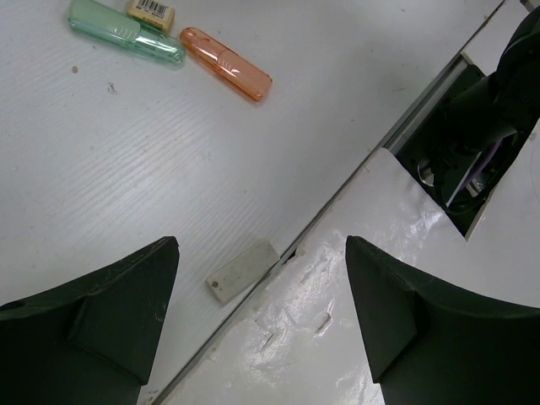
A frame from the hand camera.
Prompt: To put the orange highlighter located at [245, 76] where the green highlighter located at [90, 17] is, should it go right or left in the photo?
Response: left

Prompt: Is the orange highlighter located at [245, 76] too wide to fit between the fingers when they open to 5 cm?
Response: nope

